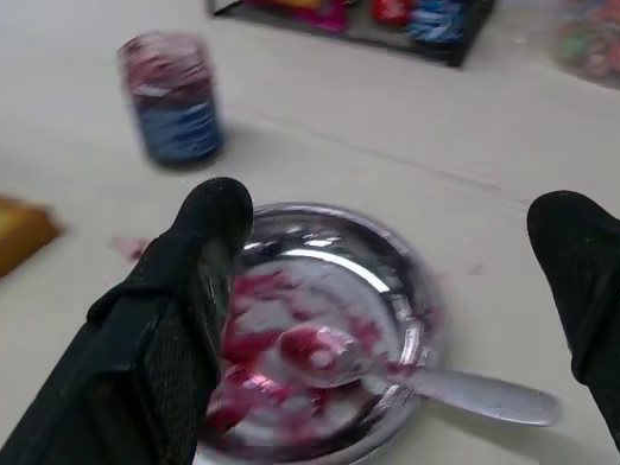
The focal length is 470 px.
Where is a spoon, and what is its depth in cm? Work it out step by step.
Pixel: (323, 357)
Edge pixels: (276, 349), (557, 399)
Size in pixels = √((557 − 276)² + (399 − 349)²) = 285 px
True size ≈ 12.4 cm
Depth = focal length × true size / size in pixels = 470 × 12.4 / 285 = 20.4 cm
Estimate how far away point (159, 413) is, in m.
0.061
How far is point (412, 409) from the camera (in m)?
0.187
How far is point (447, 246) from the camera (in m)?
0.281
